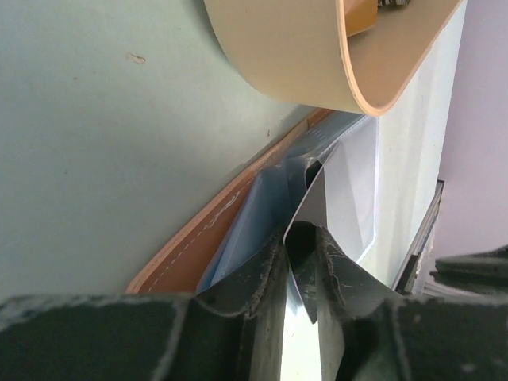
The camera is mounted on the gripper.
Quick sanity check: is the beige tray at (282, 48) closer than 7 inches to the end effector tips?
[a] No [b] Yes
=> [b] Yes
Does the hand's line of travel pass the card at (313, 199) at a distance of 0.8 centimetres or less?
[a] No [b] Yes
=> [a] No
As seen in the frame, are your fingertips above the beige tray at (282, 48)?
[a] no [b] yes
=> [a] no
